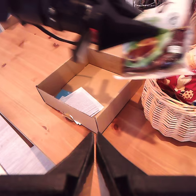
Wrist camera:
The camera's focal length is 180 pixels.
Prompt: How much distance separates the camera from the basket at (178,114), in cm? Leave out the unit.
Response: 31.5

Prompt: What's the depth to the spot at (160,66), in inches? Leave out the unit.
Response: 9.8

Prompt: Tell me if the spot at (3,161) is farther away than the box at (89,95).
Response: Yes

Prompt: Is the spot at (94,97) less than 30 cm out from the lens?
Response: No

